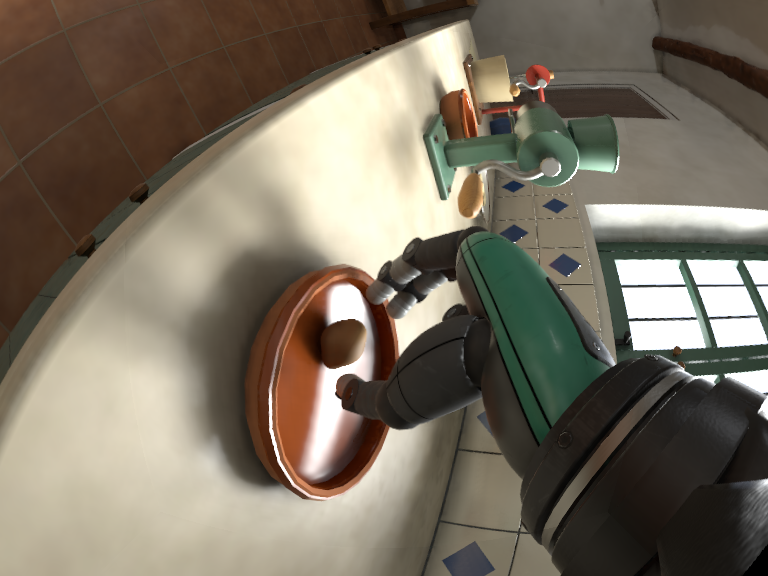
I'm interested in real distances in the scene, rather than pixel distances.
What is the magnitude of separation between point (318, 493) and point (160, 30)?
1.353m

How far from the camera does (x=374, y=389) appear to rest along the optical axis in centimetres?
13.6

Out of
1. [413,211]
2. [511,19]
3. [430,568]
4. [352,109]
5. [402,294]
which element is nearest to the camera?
[402,294]

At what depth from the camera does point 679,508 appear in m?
0.027

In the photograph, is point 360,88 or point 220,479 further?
point 360,88

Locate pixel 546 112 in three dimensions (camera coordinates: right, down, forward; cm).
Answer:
(23.5, -25.4, 39.2)

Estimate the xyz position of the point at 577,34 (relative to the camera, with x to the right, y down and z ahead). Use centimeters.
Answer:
(174.8, -229.0, 200.0)

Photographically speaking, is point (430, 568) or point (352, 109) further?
point (430, 568)

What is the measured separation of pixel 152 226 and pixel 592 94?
273.9 centimetres

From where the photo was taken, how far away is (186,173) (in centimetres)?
13.4

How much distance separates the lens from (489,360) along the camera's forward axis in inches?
3.47

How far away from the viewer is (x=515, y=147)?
1.346 feet

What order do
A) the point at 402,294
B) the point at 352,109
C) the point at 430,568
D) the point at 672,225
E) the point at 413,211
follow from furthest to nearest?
the point at 672,225
the point at 430,568
the point at 413,211
the point at 352,109
the point at 402,294

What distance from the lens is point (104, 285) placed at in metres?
0.091

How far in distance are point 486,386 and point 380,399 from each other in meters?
0.052

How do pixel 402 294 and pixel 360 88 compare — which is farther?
pixel 360 88

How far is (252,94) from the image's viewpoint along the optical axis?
1.151 meters

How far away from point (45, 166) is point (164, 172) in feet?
1.297

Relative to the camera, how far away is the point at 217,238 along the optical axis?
14.1 centimetres

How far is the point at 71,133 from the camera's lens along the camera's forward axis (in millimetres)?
536

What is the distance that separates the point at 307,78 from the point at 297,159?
3.802 ft

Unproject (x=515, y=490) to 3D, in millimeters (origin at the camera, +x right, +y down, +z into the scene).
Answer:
(244, 375, 500)

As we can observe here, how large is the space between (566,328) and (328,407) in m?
0.169
